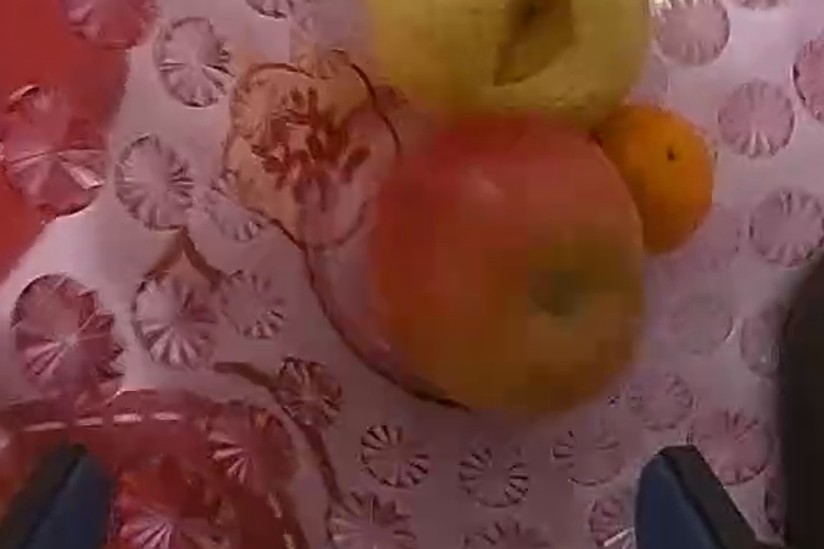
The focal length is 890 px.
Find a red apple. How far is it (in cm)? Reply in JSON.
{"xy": [506, 227], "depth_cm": 17.5}
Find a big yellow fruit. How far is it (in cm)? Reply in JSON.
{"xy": [506, 0], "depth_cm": 19.5}
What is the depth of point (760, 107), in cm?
24.2
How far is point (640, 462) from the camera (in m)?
0.217
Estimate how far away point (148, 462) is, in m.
0.174
